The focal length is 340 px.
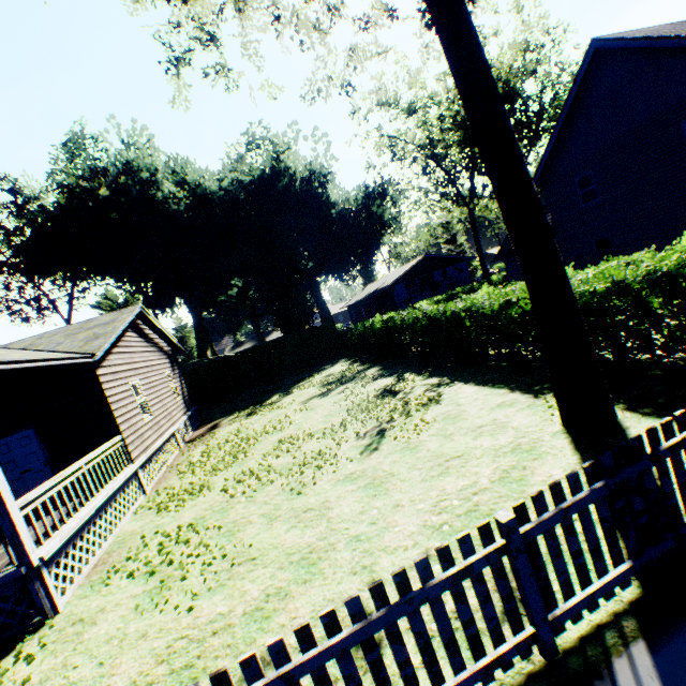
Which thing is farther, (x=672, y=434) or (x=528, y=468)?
(x=528, y=468)

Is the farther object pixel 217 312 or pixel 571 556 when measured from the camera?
pixel 217 312

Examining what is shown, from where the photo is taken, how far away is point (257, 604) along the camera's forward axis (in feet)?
15.0

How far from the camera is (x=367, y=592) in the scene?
4152 millimetres

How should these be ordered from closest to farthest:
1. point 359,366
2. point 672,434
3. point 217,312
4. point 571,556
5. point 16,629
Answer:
point 571,556, point 672,434, point 16,629, point 359,366, point 217,312

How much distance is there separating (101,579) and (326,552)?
491 cm

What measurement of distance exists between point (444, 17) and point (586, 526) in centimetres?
721

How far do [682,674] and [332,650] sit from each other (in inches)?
96.3

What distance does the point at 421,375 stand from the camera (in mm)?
13453

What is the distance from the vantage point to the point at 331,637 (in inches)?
96.5

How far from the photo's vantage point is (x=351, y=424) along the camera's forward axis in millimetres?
10406

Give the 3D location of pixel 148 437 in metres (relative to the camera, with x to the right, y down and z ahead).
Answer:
(-7.02, 3.42, 12.38)

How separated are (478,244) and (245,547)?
42630mm

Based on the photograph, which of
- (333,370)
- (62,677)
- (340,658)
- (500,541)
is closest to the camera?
(340,658)

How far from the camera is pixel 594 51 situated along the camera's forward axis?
15875 mm

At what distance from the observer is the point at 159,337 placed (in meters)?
18.6

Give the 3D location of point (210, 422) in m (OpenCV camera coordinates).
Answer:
(-7.57, 4.57, 19.62)

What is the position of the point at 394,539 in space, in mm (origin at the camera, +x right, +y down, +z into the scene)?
(740, 2800, 4883)

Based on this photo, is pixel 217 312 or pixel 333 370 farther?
pixel 217 312

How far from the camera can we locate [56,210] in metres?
38.9

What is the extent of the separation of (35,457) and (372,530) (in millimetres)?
10609

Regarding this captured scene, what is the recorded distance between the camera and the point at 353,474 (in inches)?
287

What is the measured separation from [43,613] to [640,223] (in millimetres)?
24995
